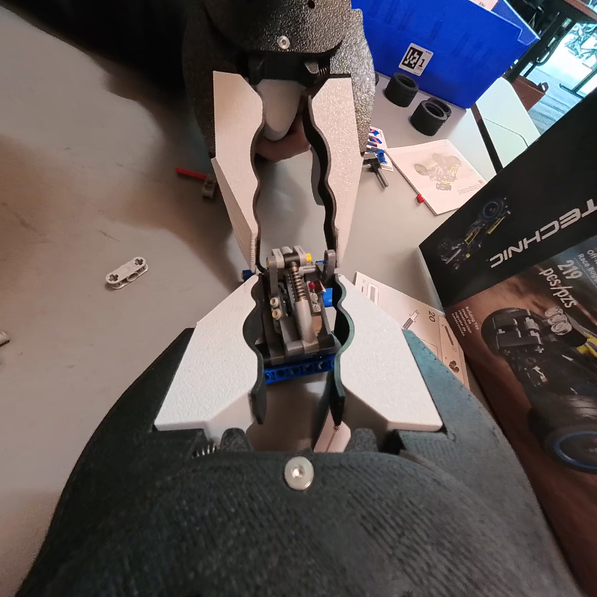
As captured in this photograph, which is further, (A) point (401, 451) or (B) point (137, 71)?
(B) point (137, 71)

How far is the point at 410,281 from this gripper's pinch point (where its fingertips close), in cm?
12.3

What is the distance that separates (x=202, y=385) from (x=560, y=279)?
7.63 inches

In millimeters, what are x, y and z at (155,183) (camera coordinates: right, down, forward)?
(-108, -87, 189)

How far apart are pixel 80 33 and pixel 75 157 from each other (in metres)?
0.150

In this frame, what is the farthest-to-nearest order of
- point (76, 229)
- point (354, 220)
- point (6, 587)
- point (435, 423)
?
point (354, 220) → point (76, 229) → point (6, 587) → point (435, 423)

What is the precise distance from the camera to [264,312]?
0.484 feet

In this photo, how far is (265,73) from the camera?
13.9 centimetres

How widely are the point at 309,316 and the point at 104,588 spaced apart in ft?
0.331

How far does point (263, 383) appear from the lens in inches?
2.94

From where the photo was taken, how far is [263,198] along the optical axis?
0.216 meters

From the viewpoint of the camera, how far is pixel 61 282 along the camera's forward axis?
0.142 metres

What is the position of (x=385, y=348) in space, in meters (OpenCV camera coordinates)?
(0.029, 0.017, 0.084)

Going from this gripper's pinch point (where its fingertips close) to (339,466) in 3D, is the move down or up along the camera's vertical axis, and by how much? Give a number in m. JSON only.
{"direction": "down", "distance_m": 0.048}

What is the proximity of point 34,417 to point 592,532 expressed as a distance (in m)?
0.298

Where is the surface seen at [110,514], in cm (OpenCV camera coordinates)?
(-3.5, 4.1, 4.7)

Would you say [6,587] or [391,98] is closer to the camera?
[6,587]

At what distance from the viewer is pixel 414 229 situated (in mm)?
257

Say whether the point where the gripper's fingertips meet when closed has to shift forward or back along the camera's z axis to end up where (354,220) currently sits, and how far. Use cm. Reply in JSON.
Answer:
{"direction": "forward", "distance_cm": 8.4}

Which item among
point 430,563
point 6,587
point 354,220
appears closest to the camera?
point 430,563

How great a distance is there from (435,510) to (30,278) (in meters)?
0.203

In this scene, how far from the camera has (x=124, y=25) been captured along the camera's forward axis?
8.35 inches

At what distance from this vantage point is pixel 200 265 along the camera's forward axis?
0.172m

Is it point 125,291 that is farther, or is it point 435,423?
point 125,291

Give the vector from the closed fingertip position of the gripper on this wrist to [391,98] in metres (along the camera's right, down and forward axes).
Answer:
(0.135, -0.278, 0.212)

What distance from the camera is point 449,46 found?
364mm

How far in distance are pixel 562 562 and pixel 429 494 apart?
22.1 centimetres
